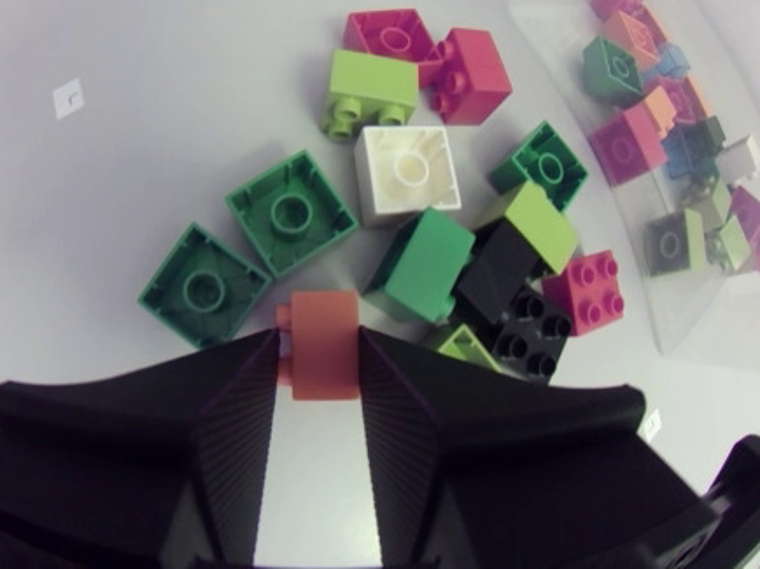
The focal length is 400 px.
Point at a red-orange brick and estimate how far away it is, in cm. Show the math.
Position in the image: (324, 340)
Opposite edges: (316, 291), (318, 400)
Size in the image = sqrt((318 - 316)^2 + (400 - 291)^2) = 109 px
Real size: about 3.1 cm
Depth = focal length * real size / size in the image = 400 * 3.1 / 109 = 11.4 cm
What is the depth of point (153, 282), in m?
0.11
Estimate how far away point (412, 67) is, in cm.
13.4
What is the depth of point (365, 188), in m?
0.14
